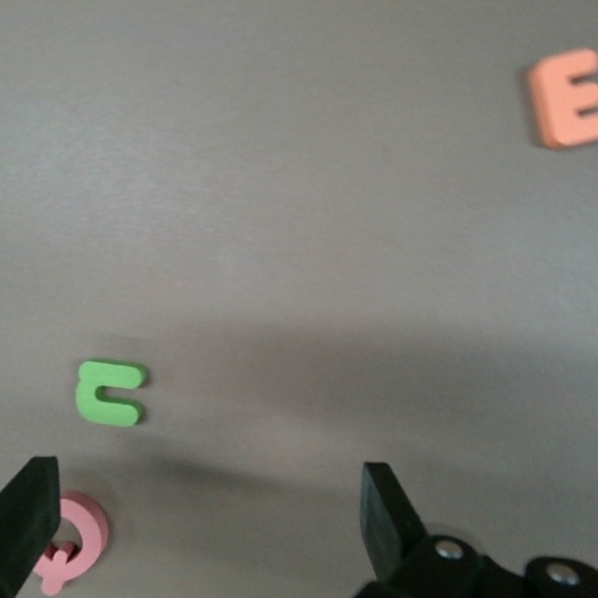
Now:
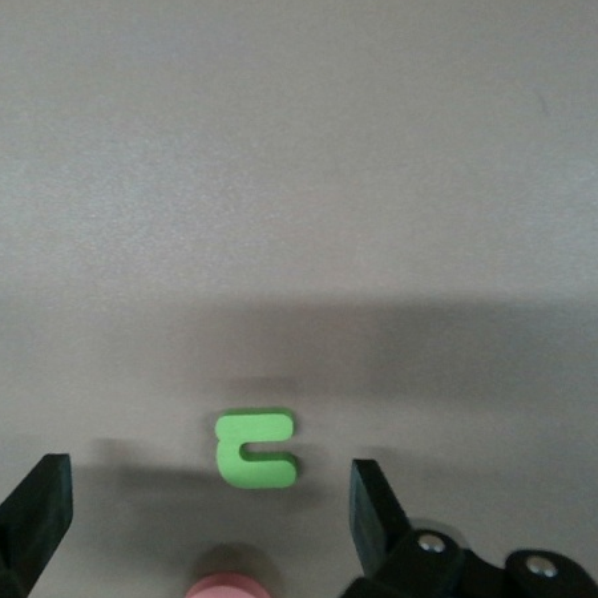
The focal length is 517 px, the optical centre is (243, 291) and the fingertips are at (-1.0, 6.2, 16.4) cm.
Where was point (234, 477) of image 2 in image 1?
[87, 412]
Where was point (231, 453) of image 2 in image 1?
[88, 392]
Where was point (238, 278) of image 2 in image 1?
[121, 251]
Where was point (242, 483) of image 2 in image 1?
[93, 417]
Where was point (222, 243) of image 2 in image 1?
[113, 221]
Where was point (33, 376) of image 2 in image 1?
out of view
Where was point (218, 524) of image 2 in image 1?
[70, 449]
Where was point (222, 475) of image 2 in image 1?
[78, 408]
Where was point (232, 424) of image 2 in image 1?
[93, 369]
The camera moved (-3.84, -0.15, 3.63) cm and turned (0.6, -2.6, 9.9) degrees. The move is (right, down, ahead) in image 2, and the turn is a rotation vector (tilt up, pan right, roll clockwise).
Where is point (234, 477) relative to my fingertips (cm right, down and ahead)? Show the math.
Match in image 1: (87, 412)
Lens distortion: small
Corrected for the turn = (87, 412) rotated by (-0.6, 2.6, -9.9) degrees = (135, 439)
Shift in x = 135 − 234 = -99 px
Pixels from centre = 135 − 243 = -108 px
Depth = (focal length × move right − pixels from centre × move ahead) / shift = (517 × (-3.84) − (-108) × 3.63) / (-99) = (-1985.28 − (-392.04)) / (-99) = -1593.24 / (-99) = 16.1 cm
Right of the camera = (x − centre x) × depth / focal length = (234 − 243) × 16.1 / 517 = -0.3 cm
Down from the camera = (y − centre y) × depth / focal length = (477 − 291) × 16.1 / 517 = 5.8 cm
Offset = (right, down, depth) − fingertips = (-0.3, 5.8, 16.1) − (-1.0, 6.2, 16.4) = (0.7, -0.4, -0.3) cm
Between the fingers? yes
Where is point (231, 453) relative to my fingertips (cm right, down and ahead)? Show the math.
Match in image 1: (88, 392)
Lens distortion: small
Corrected for the turn = (88, 392) rotated by (-0.6, 2.6, -9.9) degrees = (133, 419)
Shift in x = 133 − 231 = -98 px
Pixels from centre = 133 − 243 = -110 px
Depth = (focal length × move right − pixels from centre × move ahead) / shift = (517 × (-3.84) − (-110) × 3.63) / (-98) = (-1985.28 − (-399.3)) / (-98) = -1585.98 / (-98) = 16.2 cm
Right of the camera = (x − centre x) × depth / focal length = (231 − 243) × 16.2 / 517 = -0.4 cm
Down from the camera = (y − centre y) × depth / focal length = (453 − 291) × 16.2 / 517 = 5.1 cm
Offset = (right, down, depth) − fingertips = (-0.4, 5.1, 16.2) − (-1.0, 6.2, 16.4) = (0.6, -1.1, -0.2) cm
Between the fingers? maybe
